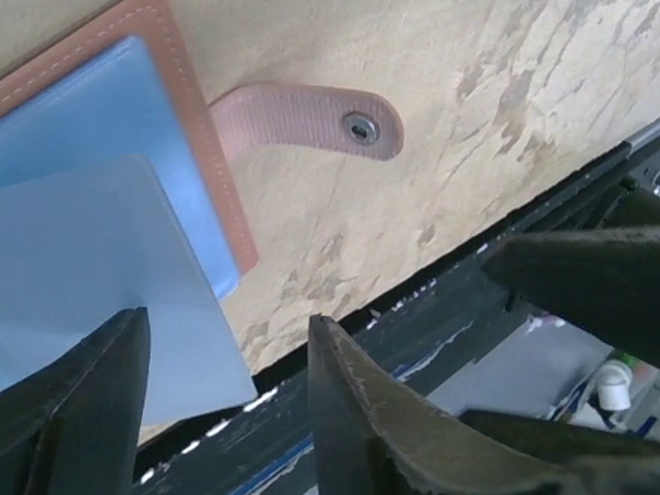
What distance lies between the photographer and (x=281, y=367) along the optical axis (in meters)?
0.283

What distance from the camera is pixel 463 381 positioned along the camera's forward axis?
0.477 metres

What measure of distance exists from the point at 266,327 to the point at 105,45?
145mm

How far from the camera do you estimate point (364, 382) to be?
0.102 metres

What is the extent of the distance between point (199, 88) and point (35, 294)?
64 millimetres

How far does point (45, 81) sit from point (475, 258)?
11.06 inches

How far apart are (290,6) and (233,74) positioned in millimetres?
24

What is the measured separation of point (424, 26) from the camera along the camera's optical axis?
22.3 centimetres

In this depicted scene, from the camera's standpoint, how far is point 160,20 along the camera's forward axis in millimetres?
141

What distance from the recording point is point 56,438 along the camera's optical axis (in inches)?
3.02

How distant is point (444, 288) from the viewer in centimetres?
36.1

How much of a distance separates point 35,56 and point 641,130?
45.5 cm

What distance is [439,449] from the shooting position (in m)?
0.077

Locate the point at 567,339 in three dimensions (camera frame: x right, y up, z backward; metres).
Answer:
(0.219, -0.085, -0.632)

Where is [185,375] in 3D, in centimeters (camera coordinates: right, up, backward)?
(-3.8, -3.4, -16.9)

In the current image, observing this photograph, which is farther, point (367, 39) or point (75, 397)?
point (367, 39)

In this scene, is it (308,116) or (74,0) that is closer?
(74,0)

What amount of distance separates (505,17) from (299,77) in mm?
111

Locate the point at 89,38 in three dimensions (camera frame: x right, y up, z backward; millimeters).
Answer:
(-52, 45, -133)

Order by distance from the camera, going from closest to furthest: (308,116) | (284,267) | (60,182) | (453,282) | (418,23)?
(60,182), (308,116), (418,23), (284,267), (453,282)

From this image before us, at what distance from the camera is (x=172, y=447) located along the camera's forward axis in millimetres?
252

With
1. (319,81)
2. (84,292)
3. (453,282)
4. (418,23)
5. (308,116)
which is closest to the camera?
(84,292)

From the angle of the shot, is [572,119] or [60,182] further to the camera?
[572,119]
